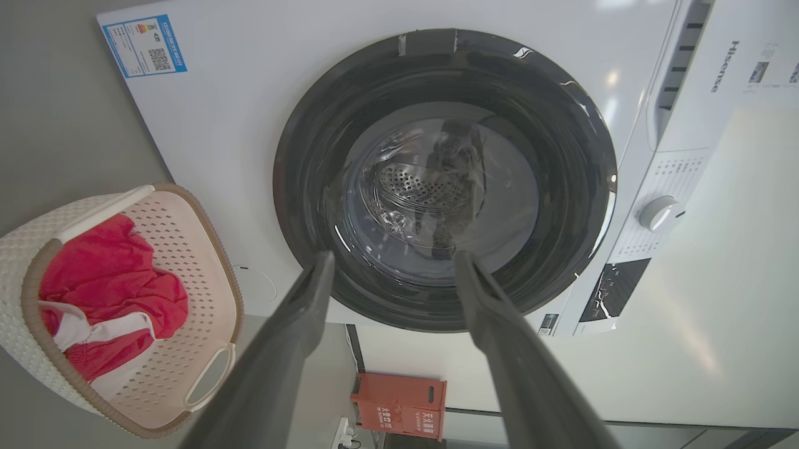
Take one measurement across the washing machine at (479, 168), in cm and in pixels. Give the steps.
Real size ≈ 87.6 cm
Endpoints: (168, 168), (702, 168)
Size in the image = 702 − 168 = 534 px
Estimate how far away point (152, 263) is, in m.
0.498
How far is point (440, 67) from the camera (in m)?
0.372
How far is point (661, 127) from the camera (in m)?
0.428
